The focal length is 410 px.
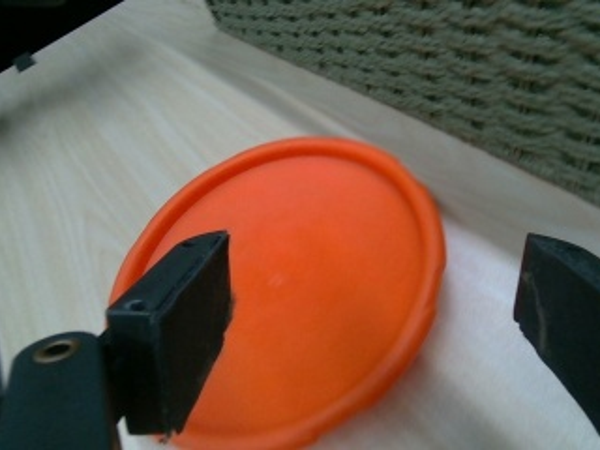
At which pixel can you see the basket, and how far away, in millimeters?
(520, 85), 155 millimeters

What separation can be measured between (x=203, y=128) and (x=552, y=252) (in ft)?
0.843

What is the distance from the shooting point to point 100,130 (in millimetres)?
345

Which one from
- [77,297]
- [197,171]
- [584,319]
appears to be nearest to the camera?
[584,319]

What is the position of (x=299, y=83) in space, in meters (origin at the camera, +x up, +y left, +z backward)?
(0.101, 0.000, -0.290)

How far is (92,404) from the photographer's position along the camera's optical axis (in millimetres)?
53

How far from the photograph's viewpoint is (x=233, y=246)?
8.16 inches

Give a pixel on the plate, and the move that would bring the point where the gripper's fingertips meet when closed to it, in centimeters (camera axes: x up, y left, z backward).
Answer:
(312, 263), offset (-1.1, 1.2, -7.4)

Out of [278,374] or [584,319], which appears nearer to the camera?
[584,319]

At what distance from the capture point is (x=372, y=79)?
0.236m

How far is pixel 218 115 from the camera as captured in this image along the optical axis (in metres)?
0.299

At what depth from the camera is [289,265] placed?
19.0 centimetres

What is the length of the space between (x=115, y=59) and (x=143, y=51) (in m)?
0.033

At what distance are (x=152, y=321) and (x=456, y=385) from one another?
11.5 centimetres

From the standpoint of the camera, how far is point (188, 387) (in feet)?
0.250

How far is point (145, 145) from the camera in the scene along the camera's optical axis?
1.008 ft

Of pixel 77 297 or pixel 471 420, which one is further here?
pixel 77 297

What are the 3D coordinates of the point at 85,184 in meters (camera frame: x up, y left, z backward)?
(0.029, 0.152, -0.302)

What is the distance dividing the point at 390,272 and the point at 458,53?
0.100 meters
